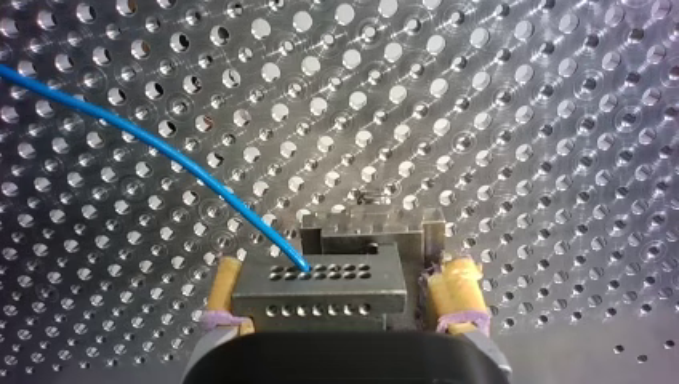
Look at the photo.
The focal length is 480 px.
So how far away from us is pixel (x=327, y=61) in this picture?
About 25.1 centimetres.
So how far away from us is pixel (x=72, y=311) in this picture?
About 32.7 centimetres.
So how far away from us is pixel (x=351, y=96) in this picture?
About 26.0 centimetres.
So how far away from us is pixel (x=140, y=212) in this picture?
About 29.3 centimetres.
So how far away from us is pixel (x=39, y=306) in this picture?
About 32.5 centimetres.
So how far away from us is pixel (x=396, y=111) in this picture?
About 26.3 centimetres.
